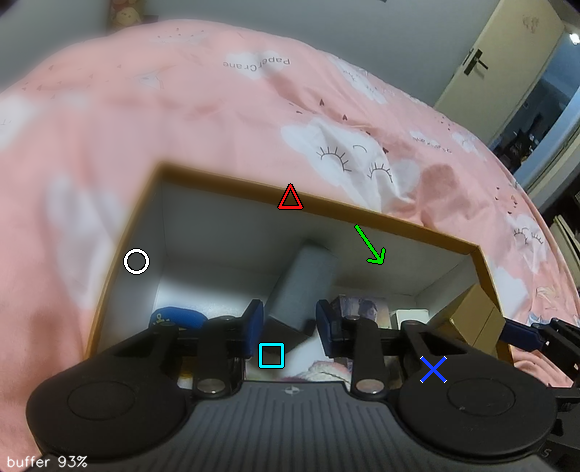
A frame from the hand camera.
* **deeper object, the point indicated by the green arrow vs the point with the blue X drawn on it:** the point indicated by the green arrow
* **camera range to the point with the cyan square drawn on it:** 22.0 centimeters
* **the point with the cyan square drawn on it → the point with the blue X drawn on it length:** 18.0 centimeters
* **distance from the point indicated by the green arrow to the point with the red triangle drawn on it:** 11.8 centimeters
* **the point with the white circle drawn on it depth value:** 14.4 centimeters
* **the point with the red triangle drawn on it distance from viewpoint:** 17.8 centimeters
